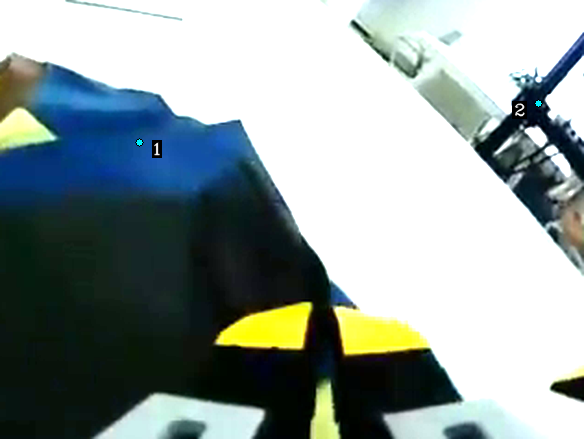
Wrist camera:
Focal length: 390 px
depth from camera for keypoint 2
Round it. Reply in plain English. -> Keypoint 2 sits about 67 cm away.
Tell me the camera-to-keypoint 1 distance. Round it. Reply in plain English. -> Looks like 17 cm.
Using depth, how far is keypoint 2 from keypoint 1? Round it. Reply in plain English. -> Around 80 cm.
